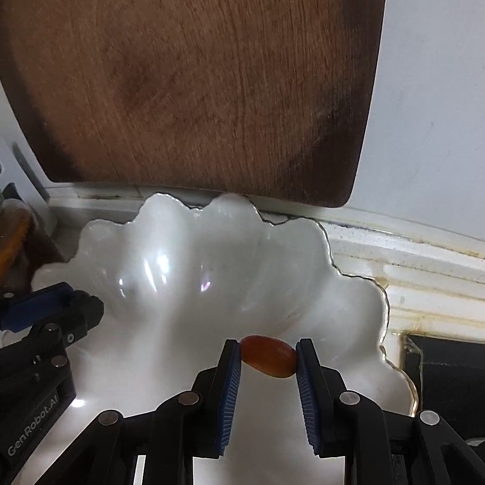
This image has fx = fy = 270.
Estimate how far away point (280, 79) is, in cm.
9.3
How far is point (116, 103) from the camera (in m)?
0.115
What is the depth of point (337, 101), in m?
0.095
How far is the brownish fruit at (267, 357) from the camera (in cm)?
12.0
